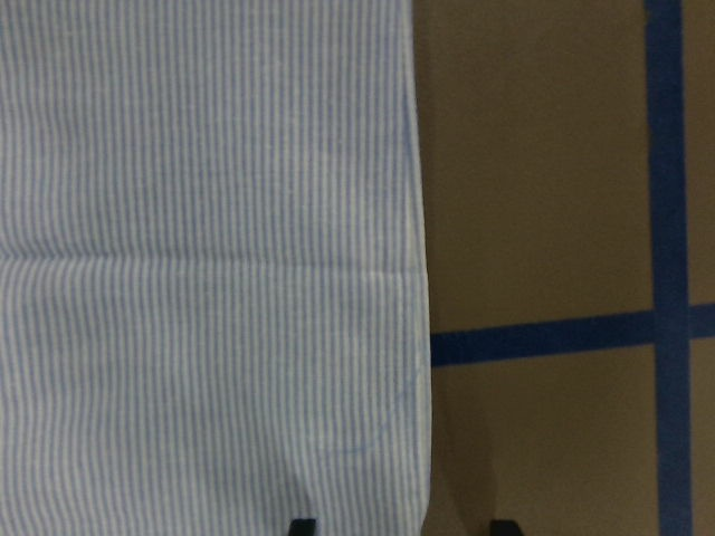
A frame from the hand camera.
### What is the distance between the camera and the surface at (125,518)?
~15 centimeters

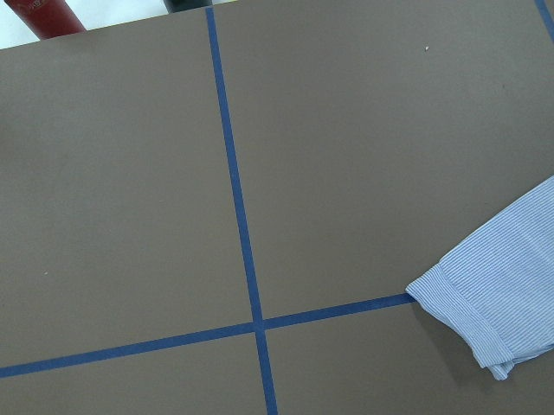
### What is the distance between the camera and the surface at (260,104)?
~47 centimeters

